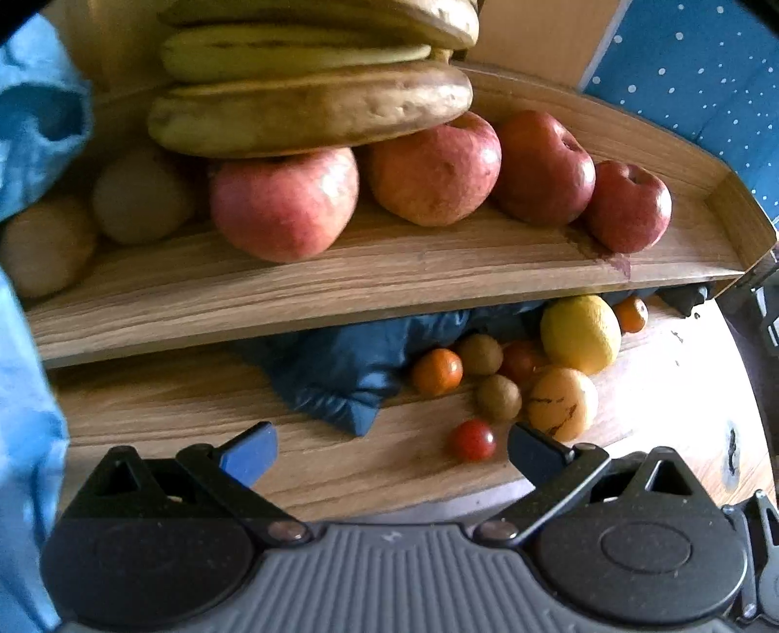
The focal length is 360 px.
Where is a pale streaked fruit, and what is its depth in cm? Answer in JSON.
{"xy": [563, 402], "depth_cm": 18.7}
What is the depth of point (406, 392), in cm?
21.3
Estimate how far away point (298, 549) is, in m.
0.055
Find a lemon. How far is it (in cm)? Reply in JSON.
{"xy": [581, 334], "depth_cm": 20.3}
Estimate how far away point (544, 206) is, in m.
0.180
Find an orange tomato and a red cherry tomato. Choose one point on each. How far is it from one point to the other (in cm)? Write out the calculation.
Orange tomato: pixel (437, 371), depth ~ 19.8 cm
Red cherry tomato: pixel (472, 441), depth ~ 18.7 cm
Difference across the image ~ 4.2 cm
Depth difference = 19.8 - 18.7 = 1.1 cm
Straight-line distance = sqrt(difference across the image**2 + depth difference**2) = sqrt(4.2**2 + 1.1**2) = 4.3 cm
